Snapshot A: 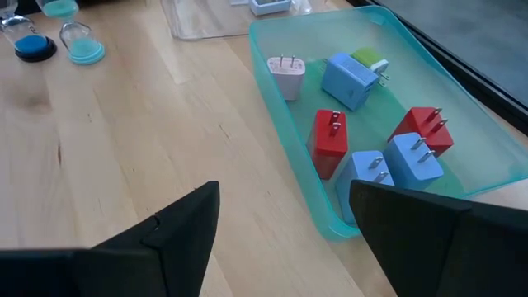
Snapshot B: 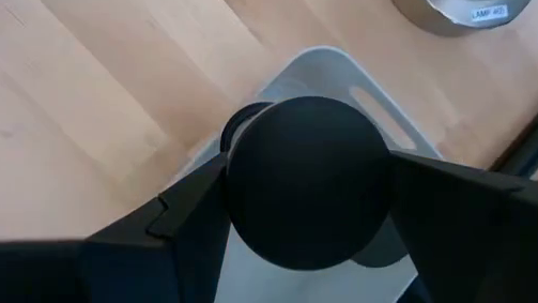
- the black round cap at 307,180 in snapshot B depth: 9.1 centimetres.
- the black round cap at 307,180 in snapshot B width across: 4.4 centimetres.
